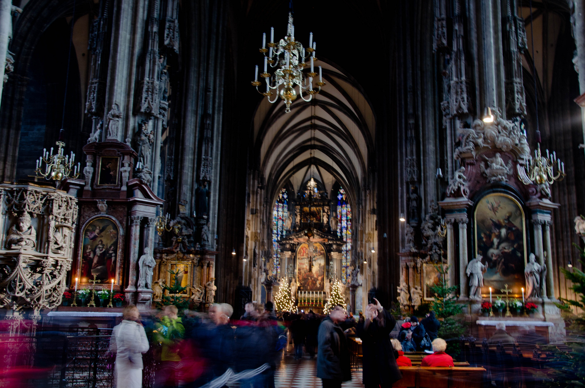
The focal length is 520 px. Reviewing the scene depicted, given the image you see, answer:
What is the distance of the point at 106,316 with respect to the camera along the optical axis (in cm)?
1065

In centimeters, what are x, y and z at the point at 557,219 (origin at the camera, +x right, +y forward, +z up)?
(1052, 2070, -100)

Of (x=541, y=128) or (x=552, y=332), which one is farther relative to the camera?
(x=541, y=128)

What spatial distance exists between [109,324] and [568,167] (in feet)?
61.1

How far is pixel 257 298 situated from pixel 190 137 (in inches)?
872

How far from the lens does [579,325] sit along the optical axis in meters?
5.45

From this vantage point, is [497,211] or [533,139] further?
[533,139]

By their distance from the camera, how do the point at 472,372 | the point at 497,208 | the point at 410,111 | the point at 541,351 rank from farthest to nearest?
the point at 410,111 → the point at 497,208 → the point at 541,351 → the point at 472,372

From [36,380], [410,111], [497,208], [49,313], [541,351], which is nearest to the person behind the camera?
[36,380]

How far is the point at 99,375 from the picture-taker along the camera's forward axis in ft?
27.1

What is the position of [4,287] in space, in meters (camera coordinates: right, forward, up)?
(-4.01, 7.26, -1.30)

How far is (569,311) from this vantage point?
572 centimetres

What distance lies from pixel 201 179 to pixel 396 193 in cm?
1037

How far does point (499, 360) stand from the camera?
7.36 meters

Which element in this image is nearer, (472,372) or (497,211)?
(472,372)

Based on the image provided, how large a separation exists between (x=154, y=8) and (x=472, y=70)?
8.41 m

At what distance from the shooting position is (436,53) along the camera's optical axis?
15203 mm

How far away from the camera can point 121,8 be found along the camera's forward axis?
13.2 metres

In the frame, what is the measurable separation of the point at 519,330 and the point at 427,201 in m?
8.85

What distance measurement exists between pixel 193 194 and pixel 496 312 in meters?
12.2

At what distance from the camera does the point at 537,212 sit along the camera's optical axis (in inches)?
482

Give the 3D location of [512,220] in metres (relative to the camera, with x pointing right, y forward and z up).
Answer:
(5.23, 12.42, -0.63)

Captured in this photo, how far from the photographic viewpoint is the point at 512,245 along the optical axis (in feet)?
40.4
